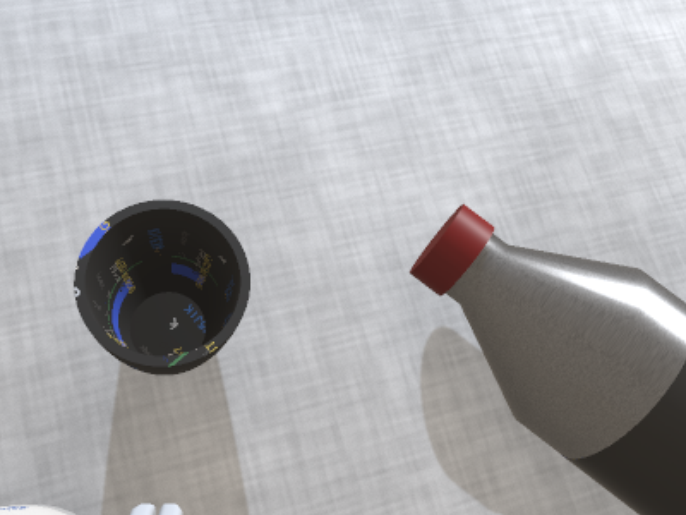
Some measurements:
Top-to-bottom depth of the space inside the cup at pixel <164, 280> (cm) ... 6.2
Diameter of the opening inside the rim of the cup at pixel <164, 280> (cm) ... 4.1
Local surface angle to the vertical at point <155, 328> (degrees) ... 90
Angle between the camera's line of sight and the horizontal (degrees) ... 68
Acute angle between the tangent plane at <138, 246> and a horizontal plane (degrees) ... 84
